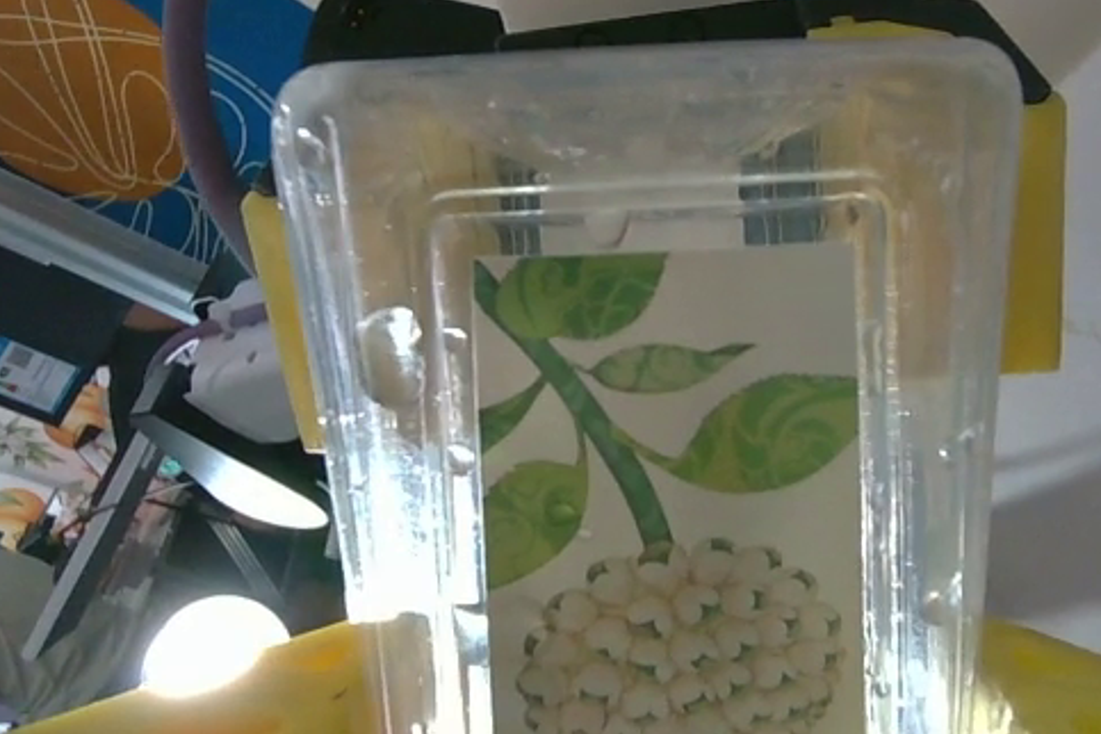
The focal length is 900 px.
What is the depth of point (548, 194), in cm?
7.1
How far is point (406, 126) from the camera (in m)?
0.068
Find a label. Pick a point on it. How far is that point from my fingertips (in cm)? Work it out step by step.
Where the fingertips would meet: at (680, 657), depth ≈ 9.4 cm
Label: at (37, 381), depth ≈ 76.9 cm
Ahead = object depth − fingertip depth = 76.9 − 9.4 = 67.5 cm
Right of the fingertips ≈ -54.8 cm
Down from the fingertips ≈ 0.5 cm
Total distance = √(ahead² + right² + down²) = √(67.5² + (-54.8)² + 0.5²) = 86.9 cm
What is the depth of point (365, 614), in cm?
7.7
